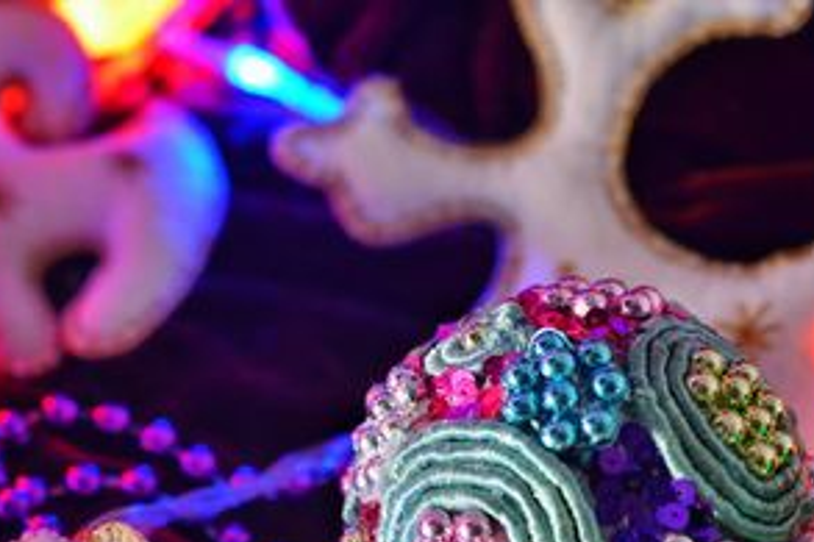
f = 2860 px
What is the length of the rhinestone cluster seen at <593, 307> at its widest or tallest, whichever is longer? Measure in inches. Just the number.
1.0
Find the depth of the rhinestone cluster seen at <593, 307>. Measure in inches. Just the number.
18.5
